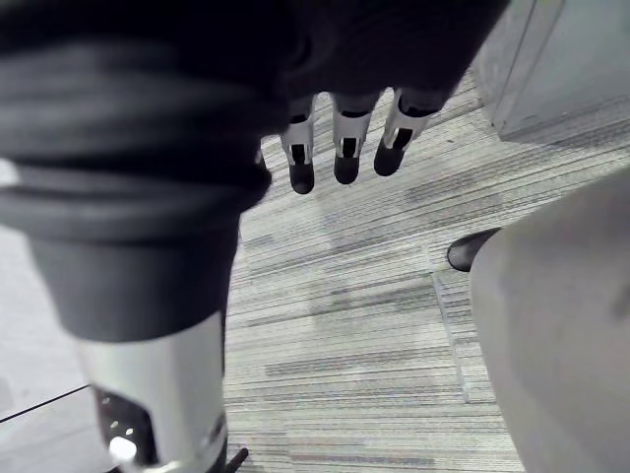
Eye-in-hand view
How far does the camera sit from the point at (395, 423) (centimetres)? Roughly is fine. 62 cm
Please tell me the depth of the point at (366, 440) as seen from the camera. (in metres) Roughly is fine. 0.65 m
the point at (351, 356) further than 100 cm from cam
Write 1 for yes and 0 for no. 0
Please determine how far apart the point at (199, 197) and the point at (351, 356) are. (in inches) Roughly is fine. 26 in
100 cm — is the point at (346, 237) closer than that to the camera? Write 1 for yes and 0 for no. 1
